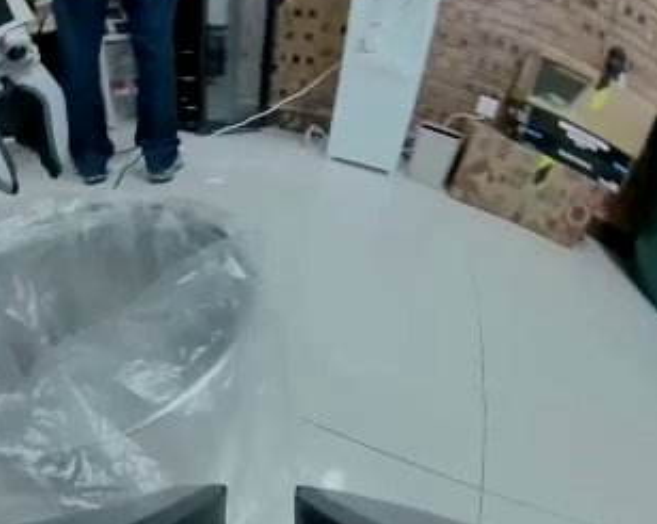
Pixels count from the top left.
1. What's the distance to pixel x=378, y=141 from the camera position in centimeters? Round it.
140
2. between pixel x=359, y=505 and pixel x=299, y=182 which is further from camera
pixel x=299, y=182
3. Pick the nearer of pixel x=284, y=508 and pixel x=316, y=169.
pixel x=284, y=508
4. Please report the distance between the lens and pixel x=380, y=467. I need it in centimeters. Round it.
41
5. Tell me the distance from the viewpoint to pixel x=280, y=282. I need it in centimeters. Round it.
69
